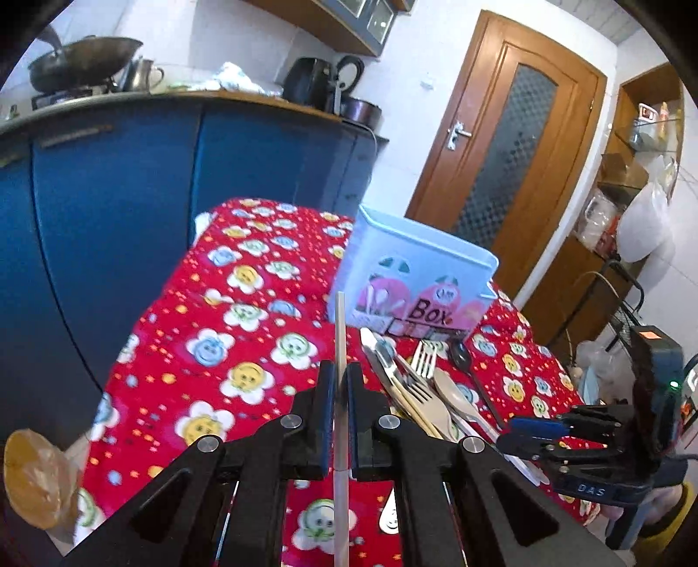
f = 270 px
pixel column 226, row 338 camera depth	21.4 centimetres
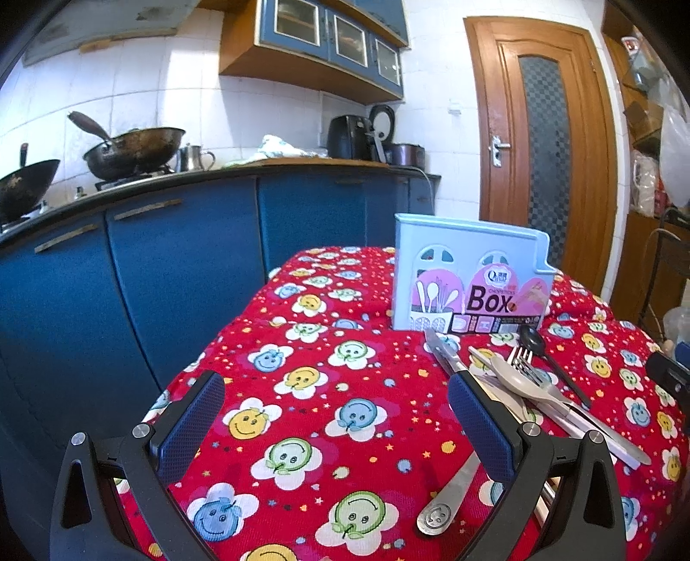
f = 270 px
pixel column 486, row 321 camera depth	24.5 centimetres
